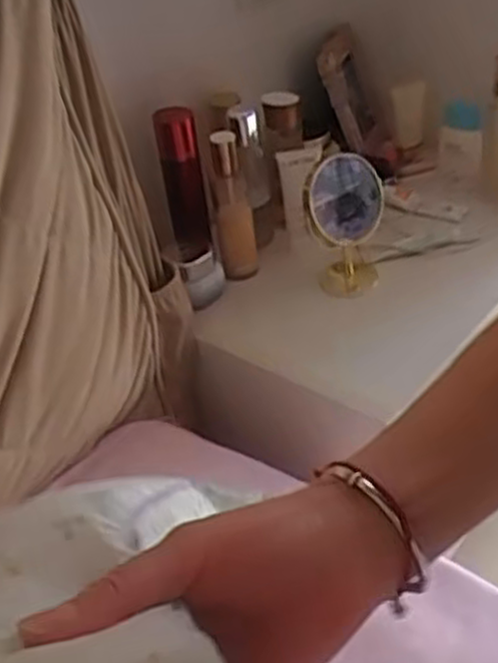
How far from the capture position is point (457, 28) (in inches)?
56.28

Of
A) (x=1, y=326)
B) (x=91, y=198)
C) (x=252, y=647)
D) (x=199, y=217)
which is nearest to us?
(x=252, y=647)

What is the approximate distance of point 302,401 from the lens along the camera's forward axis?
2.985 ft

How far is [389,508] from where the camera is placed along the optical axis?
1.003ft

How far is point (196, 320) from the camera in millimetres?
905

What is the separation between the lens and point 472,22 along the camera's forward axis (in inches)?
57.17

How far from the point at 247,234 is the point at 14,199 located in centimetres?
36.7

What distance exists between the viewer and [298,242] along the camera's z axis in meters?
0.976

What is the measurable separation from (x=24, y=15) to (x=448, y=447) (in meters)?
0.496

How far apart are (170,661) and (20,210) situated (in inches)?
18.79

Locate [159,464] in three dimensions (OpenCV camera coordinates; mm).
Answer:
(-90, 136, 810)

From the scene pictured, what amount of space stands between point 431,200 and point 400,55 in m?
0.500

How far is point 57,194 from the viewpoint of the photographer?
68.2 cm

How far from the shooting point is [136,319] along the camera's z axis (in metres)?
0.778

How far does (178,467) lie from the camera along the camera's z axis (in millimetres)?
813

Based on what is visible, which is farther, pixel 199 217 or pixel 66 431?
pixel 199 217

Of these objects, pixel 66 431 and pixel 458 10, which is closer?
pixel 66 431

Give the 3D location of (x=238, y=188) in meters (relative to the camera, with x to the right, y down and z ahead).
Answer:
(-0.010, -0.157, 0.900)

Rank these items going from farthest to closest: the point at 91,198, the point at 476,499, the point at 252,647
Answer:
1. the point at 91,198
2. the point at 476,499
3. the point at 252,647

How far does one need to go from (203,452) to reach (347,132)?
0.545 meters

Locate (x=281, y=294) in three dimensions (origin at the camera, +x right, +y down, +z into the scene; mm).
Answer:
(39, -41, 914)

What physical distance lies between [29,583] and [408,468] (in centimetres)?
14.7
